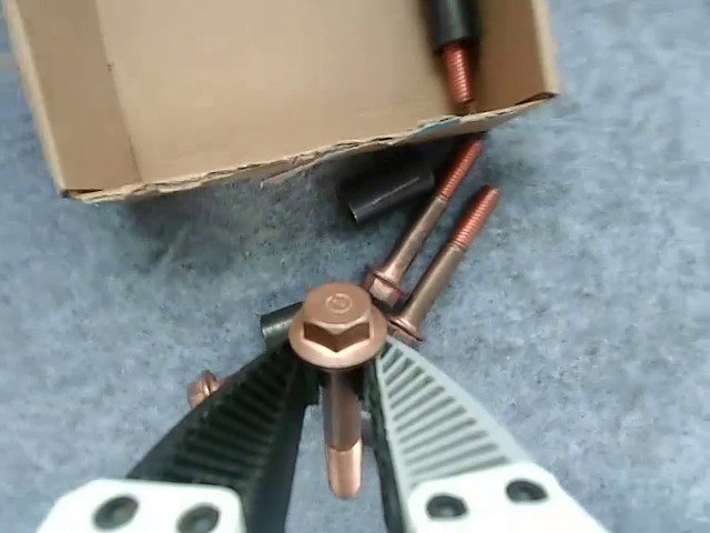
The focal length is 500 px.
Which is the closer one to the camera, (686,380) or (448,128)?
(448,128)

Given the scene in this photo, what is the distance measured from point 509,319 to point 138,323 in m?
0.155

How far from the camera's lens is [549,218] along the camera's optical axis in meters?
0.213

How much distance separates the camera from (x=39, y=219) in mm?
197

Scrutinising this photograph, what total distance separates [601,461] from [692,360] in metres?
0.061

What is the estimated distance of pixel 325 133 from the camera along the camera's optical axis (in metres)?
0.201

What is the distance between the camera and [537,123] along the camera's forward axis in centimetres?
20.9

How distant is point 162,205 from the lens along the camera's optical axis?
0.200m

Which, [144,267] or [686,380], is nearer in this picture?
[144,267]

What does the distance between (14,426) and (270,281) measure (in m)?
0.118

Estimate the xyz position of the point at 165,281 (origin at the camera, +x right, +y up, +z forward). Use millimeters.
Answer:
(-76, -5, 202)

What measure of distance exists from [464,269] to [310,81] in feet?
0.325

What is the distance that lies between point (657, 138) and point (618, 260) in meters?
0.054

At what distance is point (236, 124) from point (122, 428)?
13.1cm

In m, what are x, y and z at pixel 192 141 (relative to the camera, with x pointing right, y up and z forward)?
(-0.064, 0.050, 0.197)

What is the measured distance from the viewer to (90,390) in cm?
20.3

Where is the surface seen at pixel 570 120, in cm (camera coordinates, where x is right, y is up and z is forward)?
(9.0, 6.2, 21.0)

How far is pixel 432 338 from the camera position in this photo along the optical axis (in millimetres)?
213

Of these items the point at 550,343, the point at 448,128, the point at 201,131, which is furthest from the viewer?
the point at 550,343

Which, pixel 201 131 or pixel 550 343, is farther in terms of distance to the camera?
pixel 550 343

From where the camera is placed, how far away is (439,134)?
186 mm

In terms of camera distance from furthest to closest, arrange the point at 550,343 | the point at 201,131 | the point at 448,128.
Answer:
the point at 550,343 > the point at 201,131 > the point at 448,128

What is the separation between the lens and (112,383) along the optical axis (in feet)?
0.667
